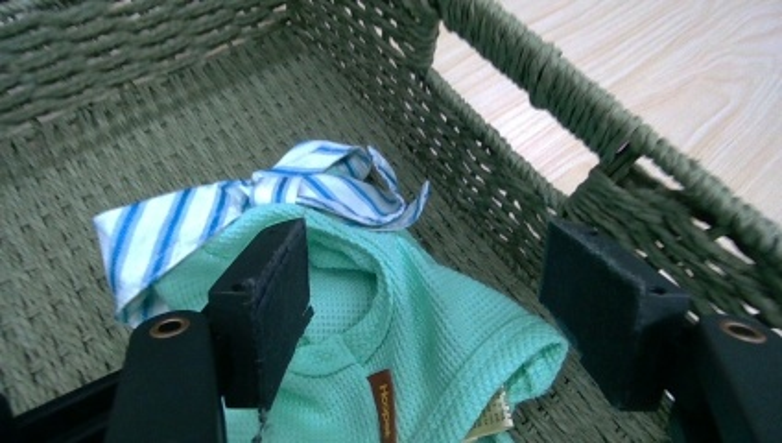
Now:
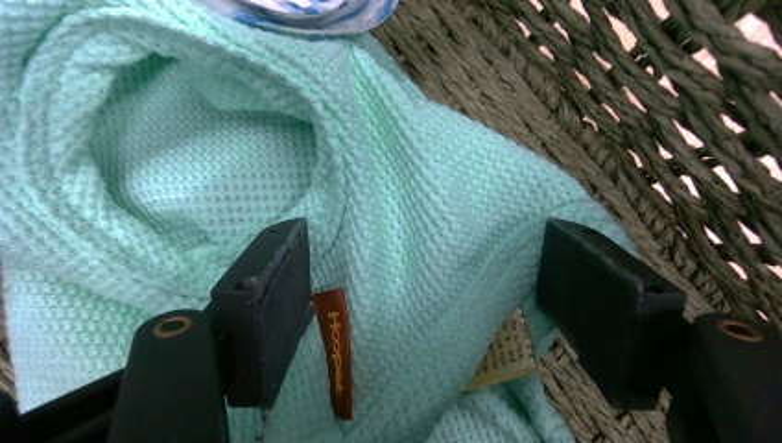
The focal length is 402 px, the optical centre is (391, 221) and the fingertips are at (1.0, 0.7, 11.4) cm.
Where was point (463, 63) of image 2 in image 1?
[457, 242]
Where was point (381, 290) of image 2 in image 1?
[414, 369]
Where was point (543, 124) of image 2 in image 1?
[506, 277]
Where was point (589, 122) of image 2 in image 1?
[534, 276]
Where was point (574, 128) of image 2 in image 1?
[526, 279]
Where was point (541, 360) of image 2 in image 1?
[517, 431]
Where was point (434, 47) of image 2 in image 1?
[439, 233]
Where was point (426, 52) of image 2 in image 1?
[435, 236]
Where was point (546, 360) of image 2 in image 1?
[520, 430]
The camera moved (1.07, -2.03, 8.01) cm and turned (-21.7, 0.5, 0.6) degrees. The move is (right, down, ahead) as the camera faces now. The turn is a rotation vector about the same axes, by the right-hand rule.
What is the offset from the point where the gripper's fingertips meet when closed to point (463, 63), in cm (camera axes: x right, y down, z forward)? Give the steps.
In image 1: (457, 242)
Lens distortion: small
Corrected for the turn = (457, 242) rotated by (21.7, -0.5, -0.6) degrees = (456, 84)
Disparity in y = 84 - 63 = 21 px
Pixels from centre = 84 - 221 = -137 px
Depth = (focal length * move down - pixels from centre * move ahead) / disparity = (402 * (-2.03) - (-137) * 8.01) / 21 = (-816.06 - (-1097.37)) / 21 = 281.31 / 21 = 13.4 cm
Right of the camera = (x - centre x) * depth / focal length = (463 - 391) * 13.4 / 402 = 2.4 cm
Down from the camera = (y - centre y) * depth / focal length = (63 - 221) * 13.4 / 402 = -5.3 cm
From the fingertips = (right, down, depth) - fingertips = (2.4, -5.3, 13.4) - (1.0, 0.7, 11.4) = (1.4, -6.0, 2.0) cm
Would the fingertips close on that exact spot? no
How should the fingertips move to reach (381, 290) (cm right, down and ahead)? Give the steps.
In image 1: (414, 369)
Lens distortion: small
Corrected for the turn = (414, 369) rotated by (21.7, -0.5, -0.6) degrees = (410, 210)
Disparity in y = 210 - 290 = -80 px
Pixels from centre = 210 - 221 = -11 px
Depth = (focal length * move down - pixels from centre * move ahead) / disparity = (402 * (-2.03) - (-11) * 8.01) / (-80) = (-816.06 - (-88.11)) / (-80) = -727.95 / (-80) = 9.1 cm
Right of the camera = (x - centre x) * depth / focal length = (381 - 391) * 9.1 / 402 = -0.2 cm
Down from the camera = (y - centre y) * depth / focal length = (290 - 221) * 9.1 / 402 = 1.6 cm
From the fingertips = (right, down, depth) - fingertips = (-0.2, 1.6, 9.1) - (1.0, 0.7, 11.4) = (-1.2, 0.9, -2.3) cm
Would the fingertips close on that exact spot? yes
